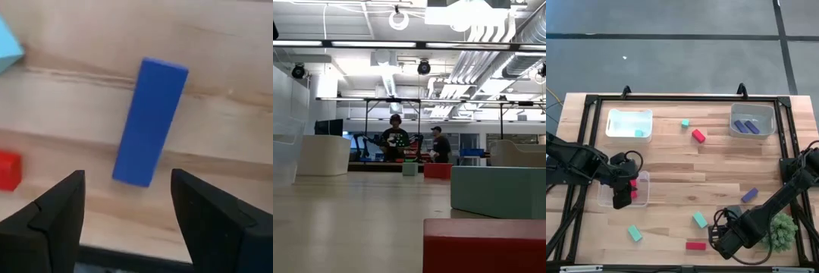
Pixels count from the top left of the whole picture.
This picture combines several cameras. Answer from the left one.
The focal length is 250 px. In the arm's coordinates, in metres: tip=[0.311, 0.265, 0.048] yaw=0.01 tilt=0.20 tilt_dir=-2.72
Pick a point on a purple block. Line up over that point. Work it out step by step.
Purple block: pixel (150, 121)
Spot straight below the gripper: (140, 134)
Error right in the picture ≈ 0.006 m
Error up in the picture ≈ 0.009 m
Picture right, in the arm's axes = (cos(yaw), sin(yaw)) = (cos(0.01), sin(0.01)) = (1.000, 0.010)
Picture up, in the arm's axes = (-sin(yaw), cos(yaw)) = (-0.010, 1.000)
Move = error right · picture right + error up · picture up = 0.006 · (1.000, 0.010) + 0.009 · (-0.010, 1.000) = (0.006, 0.009) m
Goal = tip + move = (0.311, 0.265) + (0.006, 0.009) = (0.317, 0.274) m
Length of the move = √(0.006² + 0.009²) = 0.011 m
Lined up already (within 0.02 m)? 0.011 < 0.02, so yes
